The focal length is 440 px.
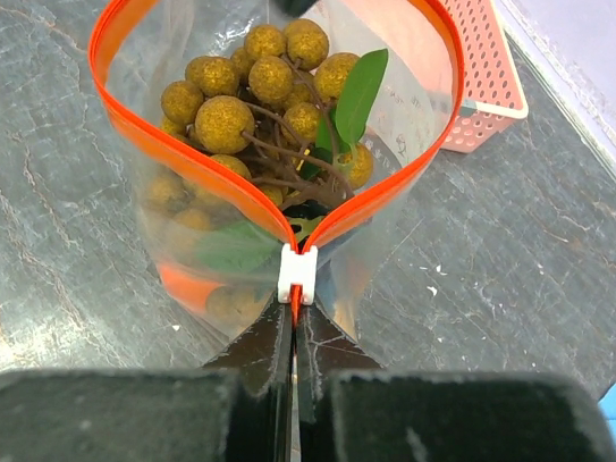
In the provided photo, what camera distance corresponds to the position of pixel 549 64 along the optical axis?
0.642 metres

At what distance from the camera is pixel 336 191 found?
175 mm

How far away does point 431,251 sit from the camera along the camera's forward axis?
43.4cm

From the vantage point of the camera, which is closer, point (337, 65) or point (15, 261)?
point (337, 65)

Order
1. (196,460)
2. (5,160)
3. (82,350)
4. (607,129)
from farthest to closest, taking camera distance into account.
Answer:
(607,129) > (5,160) > (82,350) > (196,460)

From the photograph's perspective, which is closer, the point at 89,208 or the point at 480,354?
the point at 89,208

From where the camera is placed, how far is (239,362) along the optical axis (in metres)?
0.082

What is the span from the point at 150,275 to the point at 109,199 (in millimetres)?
73

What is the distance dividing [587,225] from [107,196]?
522 mm

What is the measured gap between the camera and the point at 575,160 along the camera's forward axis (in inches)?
22.61

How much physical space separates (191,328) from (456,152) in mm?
352

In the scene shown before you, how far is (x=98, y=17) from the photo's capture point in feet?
1.408

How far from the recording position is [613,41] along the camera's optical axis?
58.5 cm

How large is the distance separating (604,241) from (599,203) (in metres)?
0.055

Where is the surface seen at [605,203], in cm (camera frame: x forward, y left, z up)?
(55.5, -37.1, 3.4)

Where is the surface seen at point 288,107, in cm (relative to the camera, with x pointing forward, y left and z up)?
(21.2, 0.9, 5.9)

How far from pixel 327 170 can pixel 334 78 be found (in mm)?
46

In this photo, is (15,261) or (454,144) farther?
(454,144)

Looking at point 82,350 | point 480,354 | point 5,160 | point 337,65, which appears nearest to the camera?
point 337,65

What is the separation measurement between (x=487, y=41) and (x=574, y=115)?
0.664ft

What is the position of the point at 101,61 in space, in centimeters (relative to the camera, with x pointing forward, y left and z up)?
(15.0, 7.1, 5.8)

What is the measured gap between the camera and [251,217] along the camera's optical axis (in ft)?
0.423

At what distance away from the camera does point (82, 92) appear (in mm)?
387
